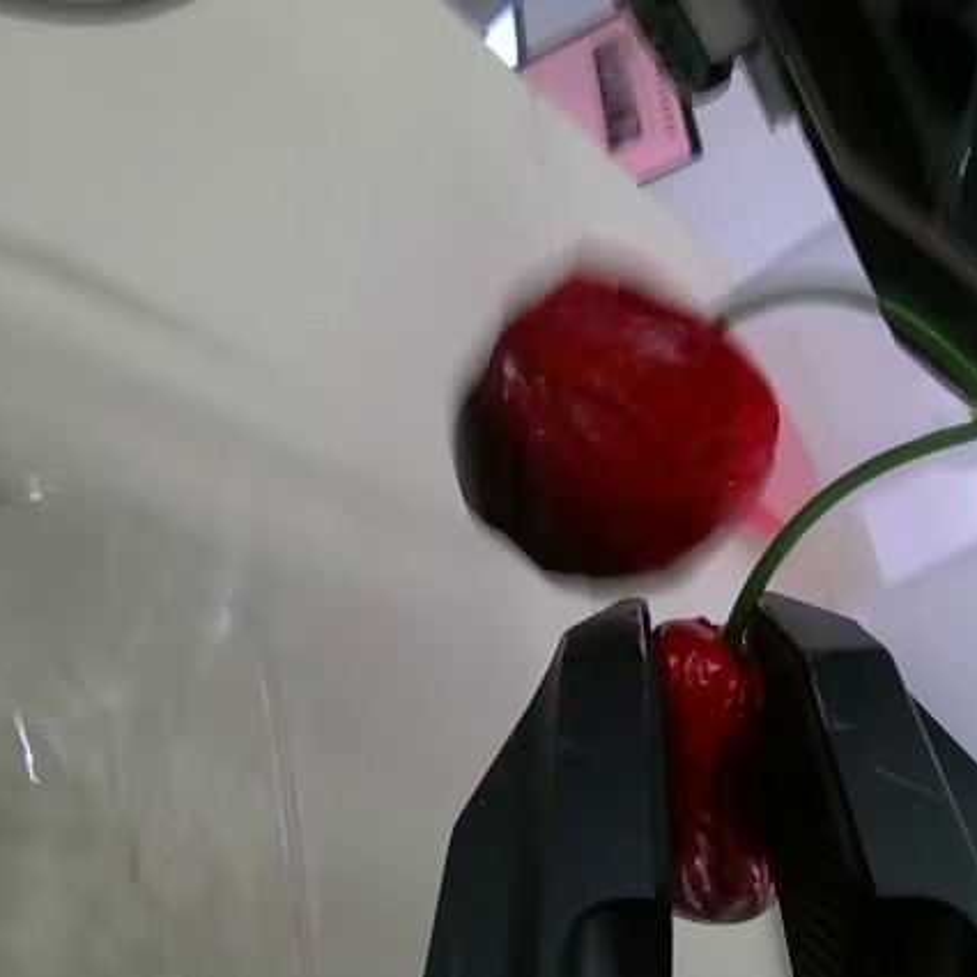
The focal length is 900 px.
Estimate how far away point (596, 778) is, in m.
0.06
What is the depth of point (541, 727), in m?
0.07
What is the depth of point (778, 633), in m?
0.08
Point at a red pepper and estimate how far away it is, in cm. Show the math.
Position in the image: (614, 435)
Edges: (497, 343), (725, 525)
Apparent span = sqrt((725 - 497)^2 + (525 - 343)^2) = 292 px
Actual span: about 2.8 cm
Distance from the camera = focal length * actual span / apparent span = 900 * 2.8 / 292 = 8.6 cm
